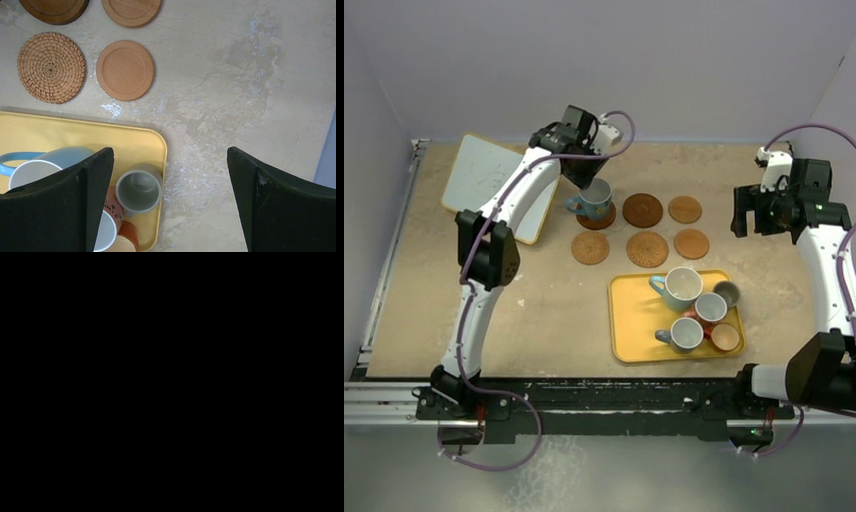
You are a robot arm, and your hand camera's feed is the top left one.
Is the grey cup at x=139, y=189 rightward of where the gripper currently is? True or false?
False.

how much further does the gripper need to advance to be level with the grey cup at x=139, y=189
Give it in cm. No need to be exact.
5 cm.

